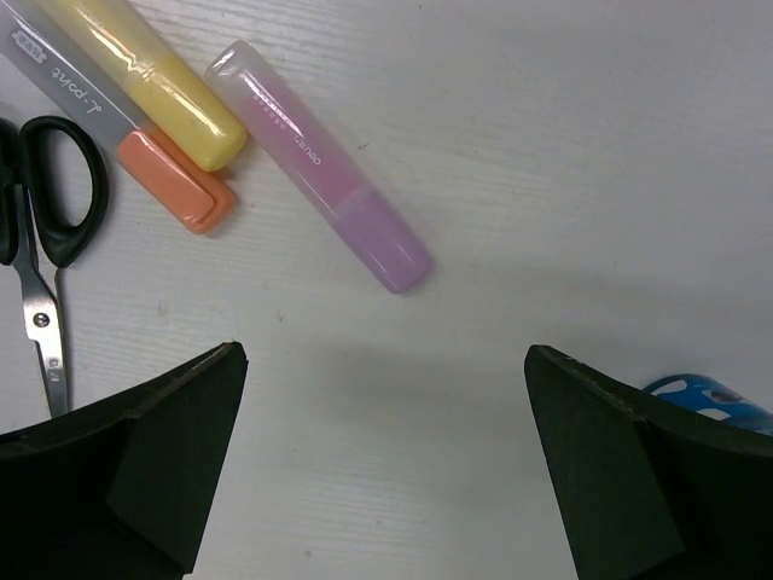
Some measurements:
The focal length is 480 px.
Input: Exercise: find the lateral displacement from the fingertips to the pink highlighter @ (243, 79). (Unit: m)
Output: left 0.054 m
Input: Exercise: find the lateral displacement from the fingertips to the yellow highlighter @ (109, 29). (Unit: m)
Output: left 0.101 m
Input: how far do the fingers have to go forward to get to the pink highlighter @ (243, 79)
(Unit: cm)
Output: 9.8 cm
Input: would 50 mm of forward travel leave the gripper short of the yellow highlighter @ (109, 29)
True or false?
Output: true
